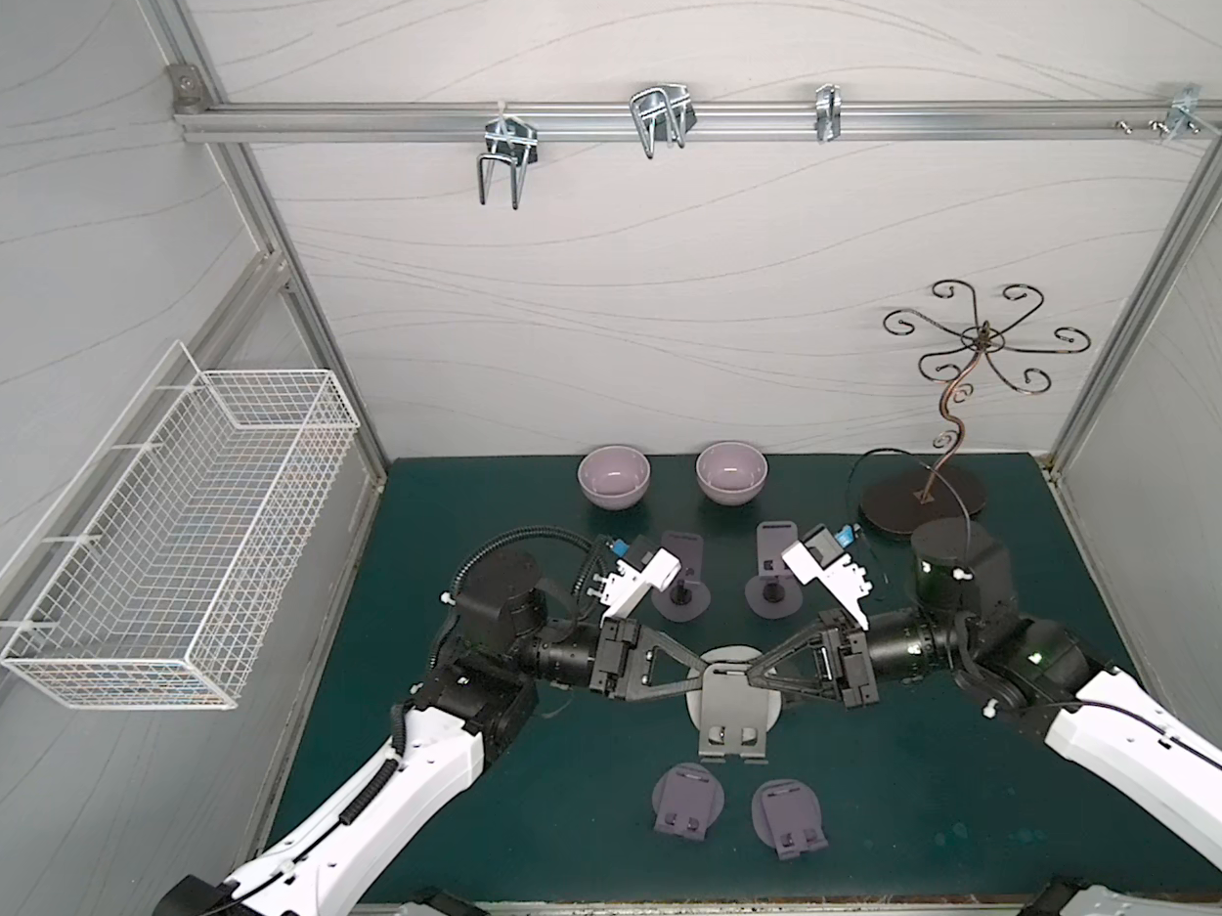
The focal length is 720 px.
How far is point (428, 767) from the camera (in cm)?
52.1
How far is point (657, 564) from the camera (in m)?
0.651
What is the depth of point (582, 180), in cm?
88.8
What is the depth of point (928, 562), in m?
0.552
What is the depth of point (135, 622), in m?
0.665
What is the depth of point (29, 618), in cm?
57.0
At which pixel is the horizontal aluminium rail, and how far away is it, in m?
(192, 119), 0.782 m
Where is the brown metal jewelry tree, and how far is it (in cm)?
(932, 496), 116.6 cm
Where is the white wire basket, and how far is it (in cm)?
(165, 564), 70.4 cm
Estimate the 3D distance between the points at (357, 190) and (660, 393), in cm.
49.6
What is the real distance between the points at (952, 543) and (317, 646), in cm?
93.4
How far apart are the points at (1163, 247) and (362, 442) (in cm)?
123.1
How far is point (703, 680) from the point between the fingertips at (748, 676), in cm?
4.0
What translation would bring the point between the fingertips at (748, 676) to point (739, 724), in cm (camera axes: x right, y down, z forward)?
-0.8, 4.2, 0.2
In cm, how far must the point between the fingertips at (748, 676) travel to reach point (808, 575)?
10.5
